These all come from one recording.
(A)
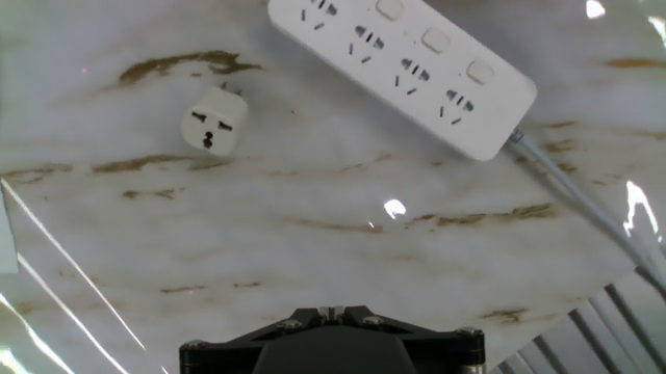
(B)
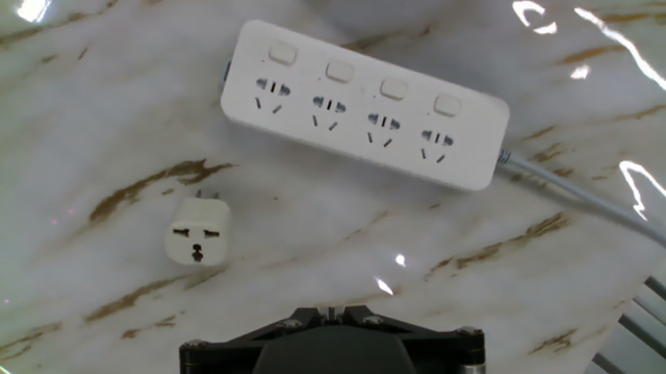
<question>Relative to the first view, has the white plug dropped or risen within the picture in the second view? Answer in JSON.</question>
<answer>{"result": "dropped"}</answer>
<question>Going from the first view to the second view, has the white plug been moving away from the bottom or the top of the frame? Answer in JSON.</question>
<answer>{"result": "the top"}</answer>
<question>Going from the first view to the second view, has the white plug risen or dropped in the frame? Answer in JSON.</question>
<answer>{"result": "dropped"}</answer>
